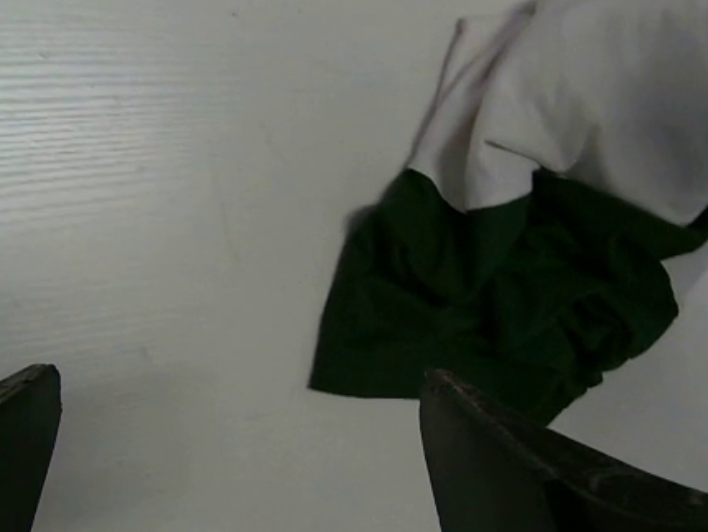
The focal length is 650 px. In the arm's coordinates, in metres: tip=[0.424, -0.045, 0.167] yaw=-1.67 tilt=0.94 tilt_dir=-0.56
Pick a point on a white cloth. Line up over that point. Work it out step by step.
White cloth: pixel (606, 84)
Where the gripper would land: (68, 325)
Offset right in the image ≈ 0.264 m
Offset up in the image ≈ 0.121 m
Image right, in the arm's axes = (cos(yaw), sin(yaw)) = (cos(-1.67), sin(-1.67)) = (-0.099, -0.995)
Image up, in the arm's axes = (-sin(yaw), cos(yaw)) = (0.995, -0.099)
Move = offset right × image right + offset up × image up = 0.264 × (-0.099, -0.995) + 0.121 × (0.995, -0.099) = (0.094, -0.275) m
Target = tip + move = (0.424, -0.045) + (0.094, -0.275) = (0.518, -0.320) m
Length of the move = √(0.094² + (-0.275)²) = 0.291 m
Lined up before the move (within 0.02 m)? 0.291 ≥ 0.02, so no
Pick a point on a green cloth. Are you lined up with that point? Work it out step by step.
Green cloth: pixel (526, 295)
Where the gripper would land: (68, 325)
Offset right in the image ≈ 0.247 m
Offset up in the image ≈ 0.008 m
Image right, in the arm's axes = (cos(yaw), sin(yaw)) = (cos(-1.67), sin(-1.67)) = (-0.099, -0.995)
Image up, in the arm's axes = (-sin(yaw), cos(yaw)) = (0.995, -0.099)
Move = offset right × image right + offset up × image up = 0.247 × (-0.099, -0.995) + 0.008 × (0.995, -0.099) = (-0.016, -0.247) m
Target = tip + move = (0.424, -0.045) + (-0.016, -0.247) = (0.408, -0.292) m
Length of the move = √((-0.016)² + (-0.247)²) = 0.248 m
Lined up (within 0.02 m)? 0.248 ≥ 0.02, so no
